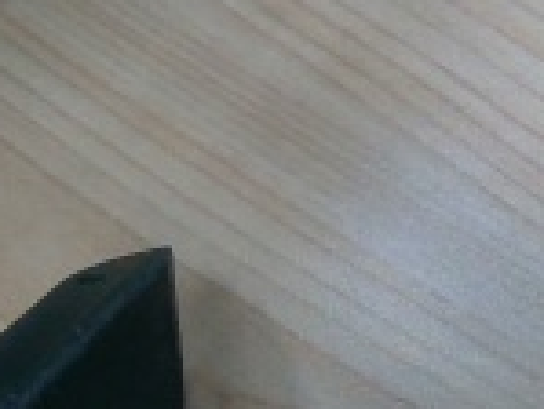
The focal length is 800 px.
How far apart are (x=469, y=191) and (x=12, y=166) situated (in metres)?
0.069

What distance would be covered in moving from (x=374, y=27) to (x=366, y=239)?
0.041 metres

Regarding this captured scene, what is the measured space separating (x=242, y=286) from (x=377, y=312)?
19 millimetres

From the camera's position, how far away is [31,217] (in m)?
0.124

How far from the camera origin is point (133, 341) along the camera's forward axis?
81mm

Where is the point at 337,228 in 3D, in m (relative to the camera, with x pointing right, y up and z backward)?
(0.010, -0.003, -0.115)

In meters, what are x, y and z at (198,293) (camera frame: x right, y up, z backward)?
(-0.010, -0.013, -0.113)

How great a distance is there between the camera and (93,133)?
0.429 feet

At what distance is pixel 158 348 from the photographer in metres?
0.086

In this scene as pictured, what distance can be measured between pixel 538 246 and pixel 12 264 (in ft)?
0.245

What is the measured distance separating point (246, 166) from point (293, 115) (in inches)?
0.46

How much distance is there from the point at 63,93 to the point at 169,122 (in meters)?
0.019

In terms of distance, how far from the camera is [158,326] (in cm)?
8.7

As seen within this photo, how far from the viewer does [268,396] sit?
0.339ft

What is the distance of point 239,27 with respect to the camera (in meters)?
0.138

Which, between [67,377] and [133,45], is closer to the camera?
[67,377]

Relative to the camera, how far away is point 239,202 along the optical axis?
0.120 m

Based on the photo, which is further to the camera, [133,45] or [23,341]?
[133,45]

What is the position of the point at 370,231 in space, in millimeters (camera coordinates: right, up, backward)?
(14, -4, -114)

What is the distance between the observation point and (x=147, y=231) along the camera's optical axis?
119 millimetres
